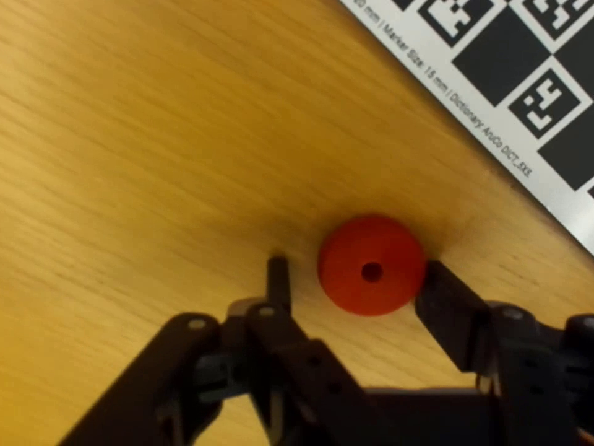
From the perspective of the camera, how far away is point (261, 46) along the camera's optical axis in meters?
0.14

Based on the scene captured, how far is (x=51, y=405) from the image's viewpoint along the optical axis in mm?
185

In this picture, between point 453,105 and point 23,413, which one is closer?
point 453,105

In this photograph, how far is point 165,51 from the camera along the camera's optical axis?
0.451ft

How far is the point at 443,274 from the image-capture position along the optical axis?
0.15m

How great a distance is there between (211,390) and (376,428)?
0.173 feet

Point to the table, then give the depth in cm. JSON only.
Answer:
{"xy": [62, 185], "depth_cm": 15.1}

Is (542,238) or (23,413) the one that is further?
(23,413)

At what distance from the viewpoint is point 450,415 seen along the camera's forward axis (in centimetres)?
9.1

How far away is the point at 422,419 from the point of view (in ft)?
0.29

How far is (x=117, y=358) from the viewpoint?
17.7 centimetres

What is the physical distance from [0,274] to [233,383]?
0.349 ft

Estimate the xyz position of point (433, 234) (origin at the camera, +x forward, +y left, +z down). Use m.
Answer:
(0.161, -0.047, 0.004)

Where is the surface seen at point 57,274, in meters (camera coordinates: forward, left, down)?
(0.163, 0.089, 0.019)

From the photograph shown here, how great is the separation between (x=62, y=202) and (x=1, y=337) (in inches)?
2.58

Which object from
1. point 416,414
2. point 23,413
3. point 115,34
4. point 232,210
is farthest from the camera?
point 23,413

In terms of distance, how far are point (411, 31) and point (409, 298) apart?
0.280 feet

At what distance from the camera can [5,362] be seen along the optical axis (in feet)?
0.58
